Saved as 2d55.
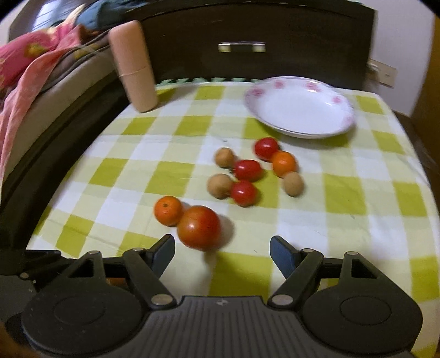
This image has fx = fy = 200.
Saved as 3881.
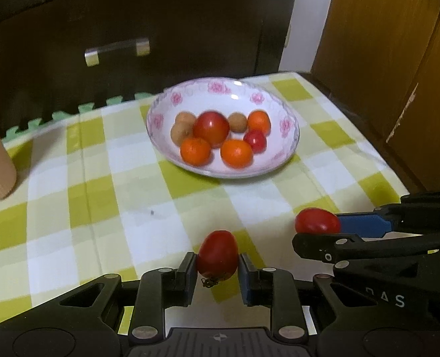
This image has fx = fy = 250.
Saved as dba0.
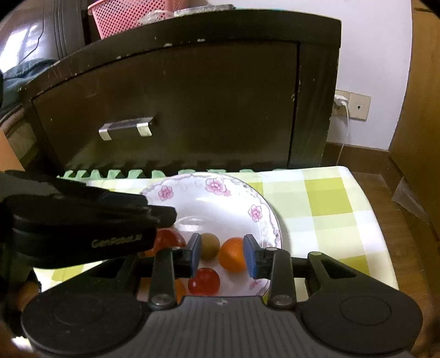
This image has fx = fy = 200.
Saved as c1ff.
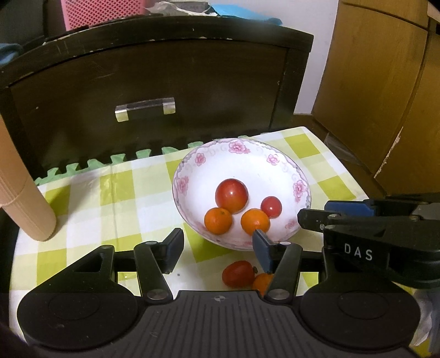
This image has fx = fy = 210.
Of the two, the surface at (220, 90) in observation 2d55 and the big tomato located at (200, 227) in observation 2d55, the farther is the surface at (220, 90) in observation 2d55.
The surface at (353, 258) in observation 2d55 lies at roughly 7.6 cm from the camera.
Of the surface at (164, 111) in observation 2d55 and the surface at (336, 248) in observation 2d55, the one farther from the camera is the surface at (164, 111) in observation 2d55.
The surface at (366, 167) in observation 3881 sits 31.3 cm from the camera.
